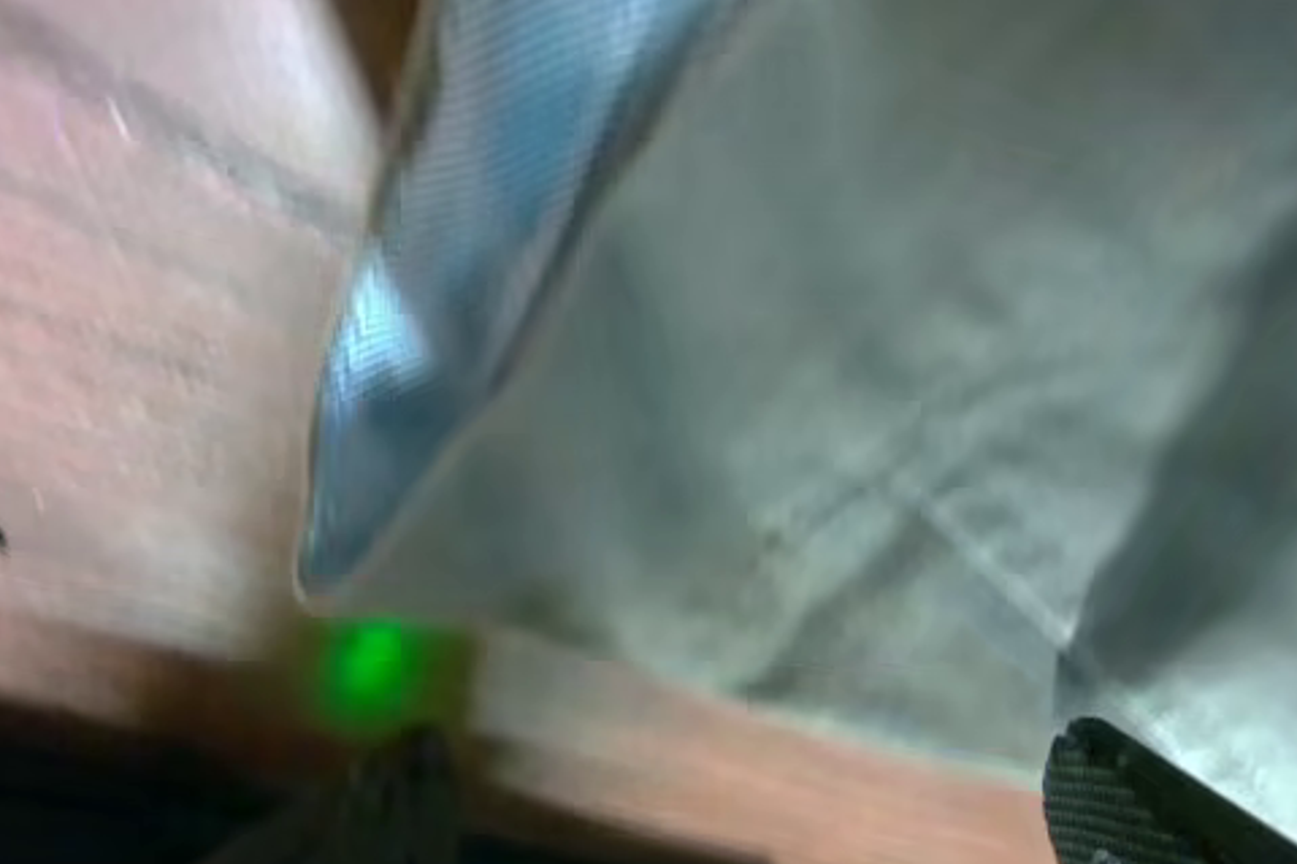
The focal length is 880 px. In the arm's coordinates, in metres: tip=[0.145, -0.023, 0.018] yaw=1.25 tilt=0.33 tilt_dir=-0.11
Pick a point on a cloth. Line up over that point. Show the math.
Cloth: at (1051, 404)
Going straight down, the gripper lands at: (728, 527)
Gap right in the image ≈ 0.039 m
Gap up in the image ≈ 0.020 m
Image right, in the arm's axes = (cos(yaw), sin(yaw)) = (cos(1.25), sin(1.25)) = (0.315, 0.949)
Image up, in the arm's axes = (-sin(yaw), cos(yaw)) = (-0.949, 0.315)
Move = gap right × image right + gap up × image up = 0.039 × (0.315, 0.949) + 0.020 × (-0.949, 0.315) = (-0.007, 0.043) m
Target = tip + move = (0.145, -0.023) + (-0.007, 0.043) = (0.138, 0.020) m
Distance to move = √((-0.007)² + 0.043²) = 0.044 m
Lined up before the move (within 0.02 m)? 0.044 ≥ 0.02, so no
